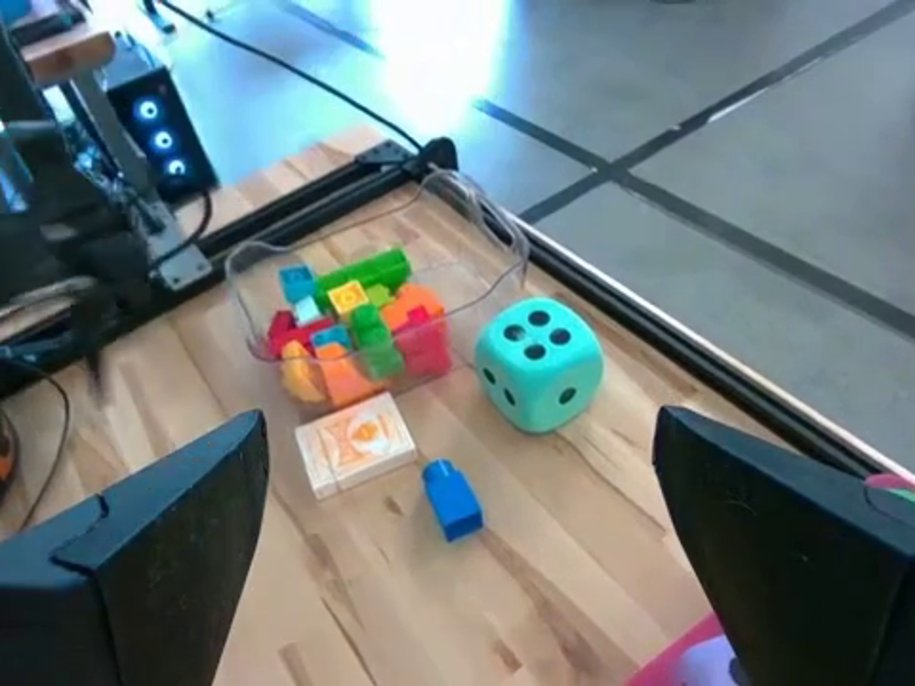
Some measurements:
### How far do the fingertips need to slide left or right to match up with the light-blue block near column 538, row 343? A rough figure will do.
right 8 cm

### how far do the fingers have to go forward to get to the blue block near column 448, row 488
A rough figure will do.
~31 cm

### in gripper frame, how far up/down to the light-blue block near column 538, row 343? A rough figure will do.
down 12 cm

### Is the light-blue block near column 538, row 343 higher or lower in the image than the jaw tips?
higher

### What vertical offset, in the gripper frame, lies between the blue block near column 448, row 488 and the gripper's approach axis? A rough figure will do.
down 22 cm

